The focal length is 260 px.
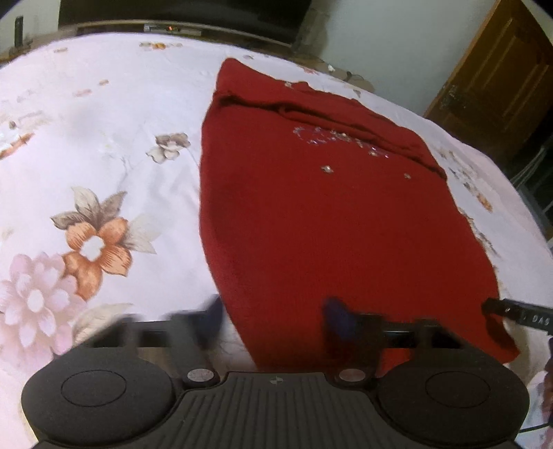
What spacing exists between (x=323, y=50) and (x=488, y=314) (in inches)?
54.80

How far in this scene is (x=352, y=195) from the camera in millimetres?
258

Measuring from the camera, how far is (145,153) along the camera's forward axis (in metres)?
0.210

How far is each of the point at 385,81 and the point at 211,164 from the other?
148.1cm

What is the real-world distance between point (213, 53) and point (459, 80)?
4.598ft

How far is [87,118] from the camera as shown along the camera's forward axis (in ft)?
0.691

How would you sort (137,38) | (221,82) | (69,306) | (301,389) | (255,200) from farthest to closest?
1. (137,38)
2. (221,82)
3. (255,200)
4. (69,306)
5. (301,389)

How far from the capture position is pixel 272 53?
35.66 inches

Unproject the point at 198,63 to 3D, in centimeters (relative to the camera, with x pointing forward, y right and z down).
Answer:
(40.2, -15.1, -33.9)

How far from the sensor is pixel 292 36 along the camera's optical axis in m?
0.849

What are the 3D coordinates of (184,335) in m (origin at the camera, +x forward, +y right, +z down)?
(0.081, -0.032, 0.034)

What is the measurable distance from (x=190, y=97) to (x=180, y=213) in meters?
0.212

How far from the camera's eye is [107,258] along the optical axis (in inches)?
5.62

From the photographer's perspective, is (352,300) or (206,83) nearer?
(352,300)

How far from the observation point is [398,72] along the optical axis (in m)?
1.153

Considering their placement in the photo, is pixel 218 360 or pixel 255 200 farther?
pixel 255 200

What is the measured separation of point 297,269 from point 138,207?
0.127 meters

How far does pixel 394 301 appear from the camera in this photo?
193 mm

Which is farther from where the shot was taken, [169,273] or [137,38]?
[137,38]

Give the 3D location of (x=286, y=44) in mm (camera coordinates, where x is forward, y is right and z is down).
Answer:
(880, 44, -831)

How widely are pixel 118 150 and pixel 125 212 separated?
82 millimetres

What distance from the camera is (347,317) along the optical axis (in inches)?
4.36

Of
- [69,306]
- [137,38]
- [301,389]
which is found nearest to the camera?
[301,389]
